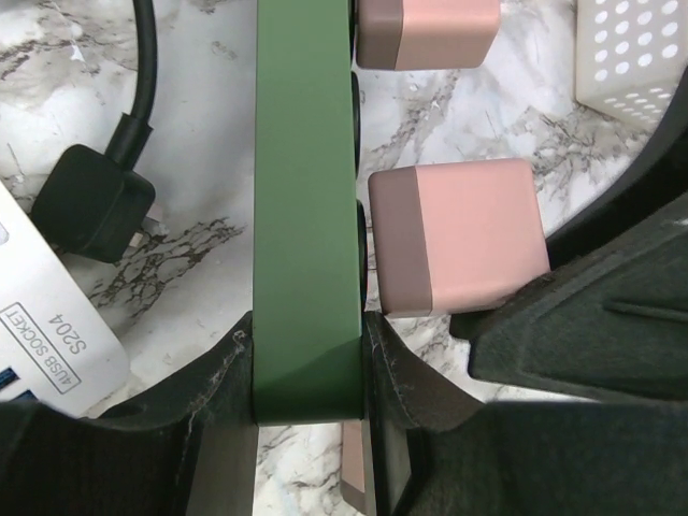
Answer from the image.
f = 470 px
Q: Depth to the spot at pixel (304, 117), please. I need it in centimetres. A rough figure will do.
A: 13 cm
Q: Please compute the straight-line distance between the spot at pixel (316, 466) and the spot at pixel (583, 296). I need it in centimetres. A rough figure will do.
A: 18 cm
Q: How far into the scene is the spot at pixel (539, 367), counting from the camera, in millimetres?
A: 118 mm
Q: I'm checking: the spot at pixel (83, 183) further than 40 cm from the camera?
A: Nope
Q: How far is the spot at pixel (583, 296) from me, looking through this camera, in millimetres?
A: 115 mm
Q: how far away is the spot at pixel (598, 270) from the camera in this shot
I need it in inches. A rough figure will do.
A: 4 in
